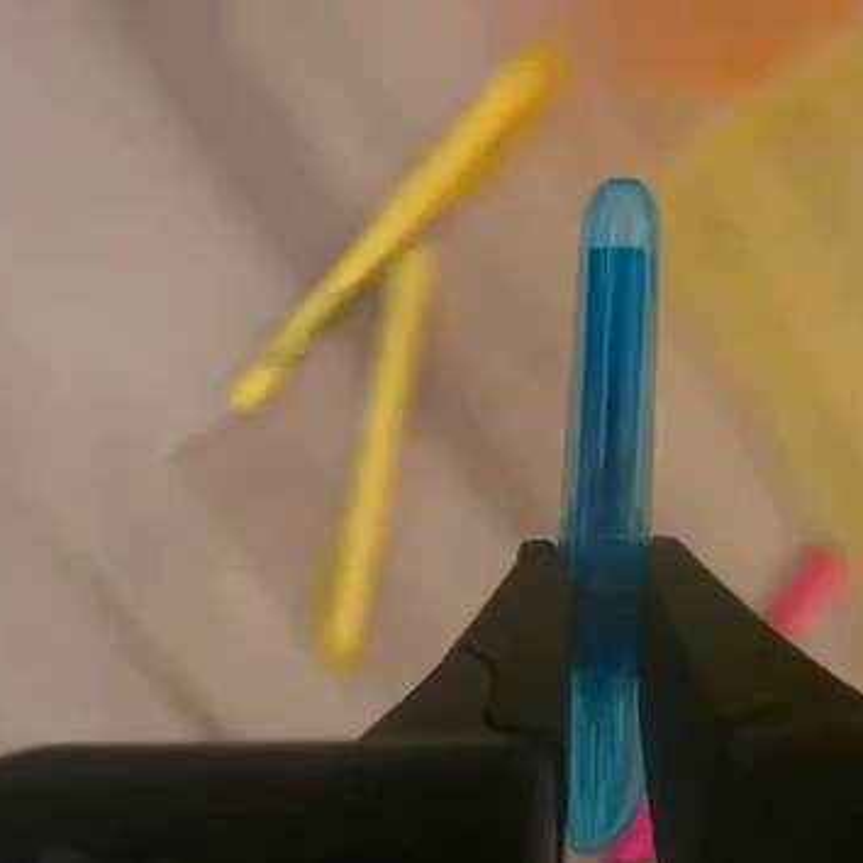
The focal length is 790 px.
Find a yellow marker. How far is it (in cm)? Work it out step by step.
Pixel: (457, 166)
Opposite edges: (247, 411), (555, 52)
Span in the image = sqrt((555 - 247)**2 + (411 - 52)**2) = 473 px
Actual span ~ 13.8 cm
Distance = focal length * actual span / span in the image = 790 * 13.8 / 473 = 23.0 cm
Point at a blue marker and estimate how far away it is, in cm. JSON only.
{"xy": [608, 476], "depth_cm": 10.5}
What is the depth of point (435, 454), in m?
0.25
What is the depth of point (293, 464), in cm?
24.9
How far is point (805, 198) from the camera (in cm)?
22.7
